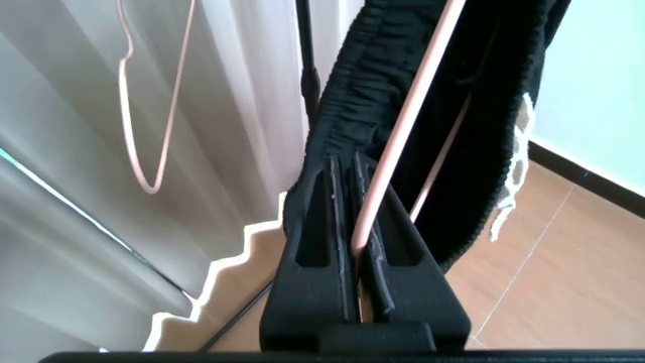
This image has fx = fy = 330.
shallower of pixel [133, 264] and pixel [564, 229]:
pixel [133, 264]
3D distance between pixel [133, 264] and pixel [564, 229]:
1473 mm
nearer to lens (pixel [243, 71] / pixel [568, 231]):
pixel [243, 71]
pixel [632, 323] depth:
1033 mm
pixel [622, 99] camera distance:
1093 mm
